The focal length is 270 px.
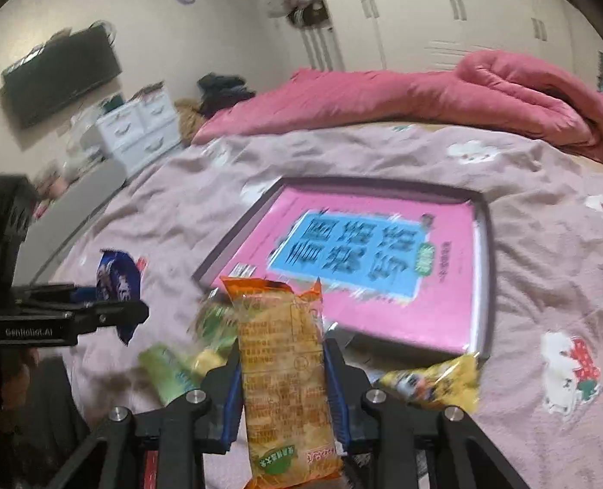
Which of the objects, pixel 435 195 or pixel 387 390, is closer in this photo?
pixel 387 390

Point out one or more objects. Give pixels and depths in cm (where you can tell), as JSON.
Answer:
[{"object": "green packet", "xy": [169, 373], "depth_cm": 17.2}, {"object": "wall TV", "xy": [61, 80]}, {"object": "dark tray", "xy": [485, 278], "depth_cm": 21.1}, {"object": "pink book", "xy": [376, 270], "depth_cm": 26.4}, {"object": "yellow snack bag", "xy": [436, 377], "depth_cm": 13.9}, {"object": "orange cracker packet", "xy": [285, 382], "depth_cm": 8.7}]

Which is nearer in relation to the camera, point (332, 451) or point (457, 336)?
point (332, 451)

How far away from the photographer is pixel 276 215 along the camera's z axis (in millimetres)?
384

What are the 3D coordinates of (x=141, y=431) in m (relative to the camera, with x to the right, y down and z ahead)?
(-0.048, 0.055, 0.054)

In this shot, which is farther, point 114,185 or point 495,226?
point 114,185

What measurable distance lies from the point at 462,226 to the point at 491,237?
5.2 centimetres

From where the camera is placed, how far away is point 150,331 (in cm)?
26.0

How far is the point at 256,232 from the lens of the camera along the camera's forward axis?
1.194 feet

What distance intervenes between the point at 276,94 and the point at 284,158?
0.60 metres

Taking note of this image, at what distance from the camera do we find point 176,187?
54.3cm

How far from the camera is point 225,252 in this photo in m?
0.33

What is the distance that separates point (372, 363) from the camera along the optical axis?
7.68 inches

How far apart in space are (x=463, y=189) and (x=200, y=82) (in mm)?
2365

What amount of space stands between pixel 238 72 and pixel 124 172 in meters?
1.84

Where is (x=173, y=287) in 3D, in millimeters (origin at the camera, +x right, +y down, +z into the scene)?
(-162, 51, 305)

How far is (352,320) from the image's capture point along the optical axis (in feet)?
0.75

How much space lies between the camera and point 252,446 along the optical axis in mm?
73
